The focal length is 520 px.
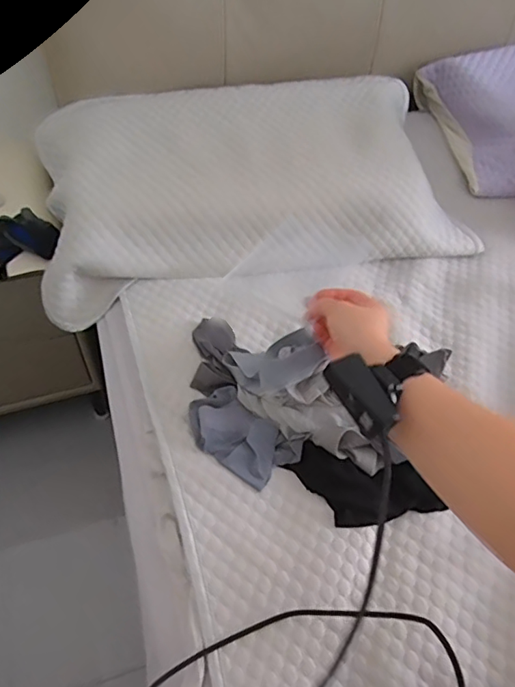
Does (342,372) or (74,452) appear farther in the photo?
(74,452)

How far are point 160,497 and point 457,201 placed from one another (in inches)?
28.60

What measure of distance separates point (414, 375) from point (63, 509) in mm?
970

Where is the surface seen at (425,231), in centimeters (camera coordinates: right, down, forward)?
(26.2, -17.5, 81.4)

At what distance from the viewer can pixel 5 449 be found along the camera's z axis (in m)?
1.13

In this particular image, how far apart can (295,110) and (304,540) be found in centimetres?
70.8

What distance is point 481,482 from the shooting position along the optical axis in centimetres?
37.6

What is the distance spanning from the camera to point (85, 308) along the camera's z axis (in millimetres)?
779

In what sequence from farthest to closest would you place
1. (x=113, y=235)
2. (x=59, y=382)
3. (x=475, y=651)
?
(x=59, y=382) → (x=113, y=235) → (x=475, y=651)

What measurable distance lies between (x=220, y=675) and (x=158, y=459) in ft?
0.71

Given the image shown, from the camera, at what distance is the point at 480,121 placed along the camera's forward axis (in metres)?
1.02

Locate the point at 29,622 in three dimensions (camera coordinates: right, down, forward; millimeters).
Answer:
(-469, 573, 1074)

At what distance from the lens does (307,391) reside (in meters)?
0.59

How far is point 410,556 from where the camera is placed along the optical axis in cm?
53.4

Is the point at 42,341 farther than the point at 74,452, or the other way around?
the point at 74,452

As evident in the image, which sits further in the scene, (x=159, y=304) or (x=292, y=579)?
(x=159, y=304)

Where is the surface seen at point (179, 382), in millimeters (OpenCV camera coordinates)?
(-97, 49, 654)

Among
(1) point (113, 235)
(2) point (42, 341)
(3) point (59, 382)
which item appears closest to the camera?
(1) point (113, 235)

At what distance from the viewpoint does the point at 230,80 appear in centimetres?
98.1

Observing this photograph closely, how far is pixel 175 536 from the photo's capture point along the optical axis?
1.776 feet

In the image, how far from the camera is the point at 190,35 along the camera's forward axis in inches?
36.64

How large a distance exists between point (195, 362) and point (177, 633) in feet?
1.01

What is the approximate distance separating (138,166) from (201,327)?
0.28m
